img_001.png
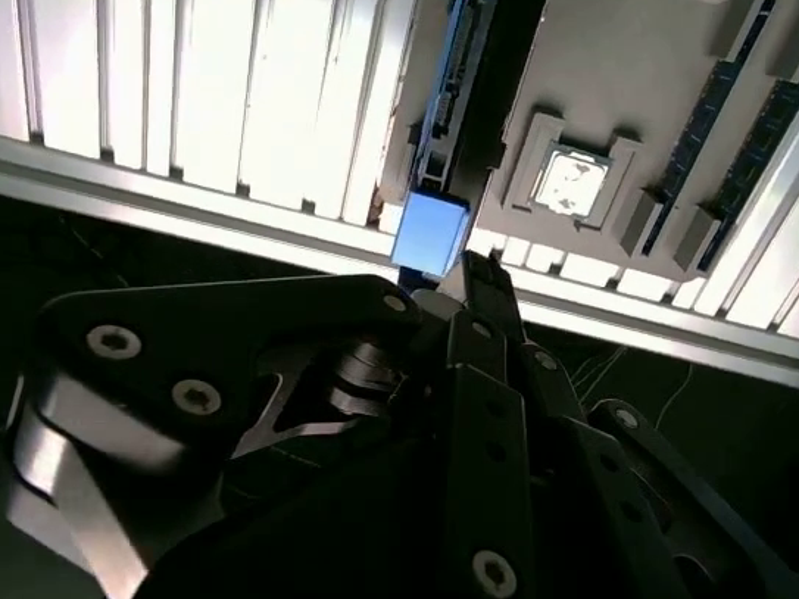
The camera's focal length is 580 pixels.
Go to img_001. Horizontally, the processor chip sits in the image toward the right.
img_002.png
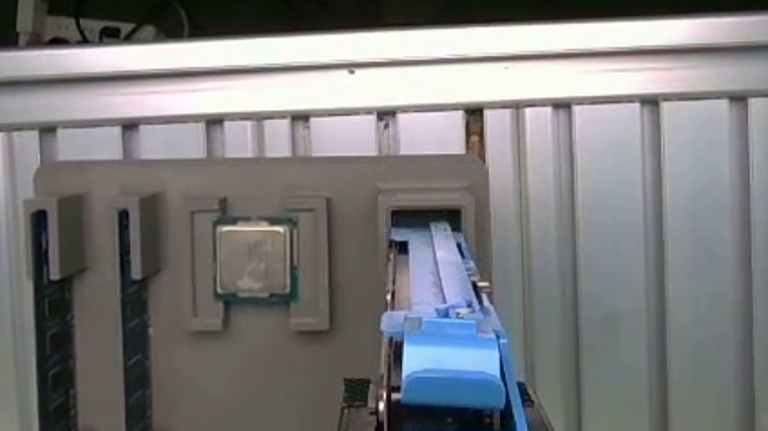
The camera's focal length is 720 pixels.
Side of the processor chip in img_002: left.
